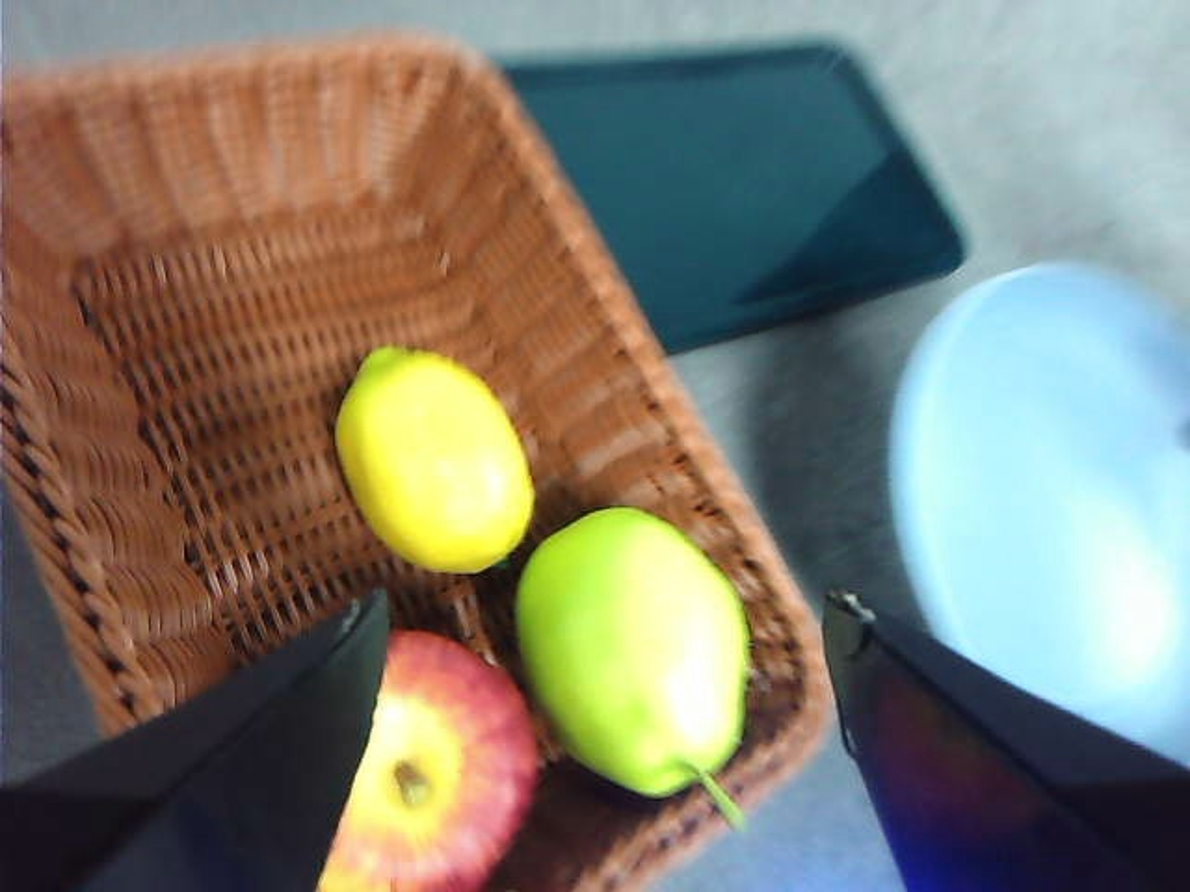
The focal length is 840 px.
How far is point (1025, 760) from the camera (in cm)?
8.2
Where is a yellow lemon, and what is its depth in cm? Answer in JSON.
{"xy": [432, 459], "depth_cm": 25.4}
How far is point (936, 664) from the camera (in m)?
0.103
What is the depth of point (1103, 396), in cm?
39.5
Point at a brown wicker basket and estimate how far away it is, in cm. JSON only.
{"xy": [170, 261], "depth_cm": 30.1}
